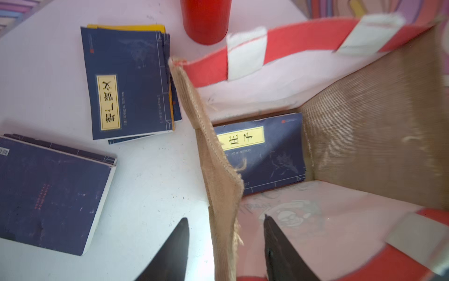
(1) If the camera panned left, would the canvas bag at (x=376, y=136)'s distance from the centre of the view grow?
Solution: yes
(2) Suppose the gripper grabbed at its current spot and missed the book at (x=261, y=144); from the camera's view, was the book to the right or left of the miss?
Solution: right
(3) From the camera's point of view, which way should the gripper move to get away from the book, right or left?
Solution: left
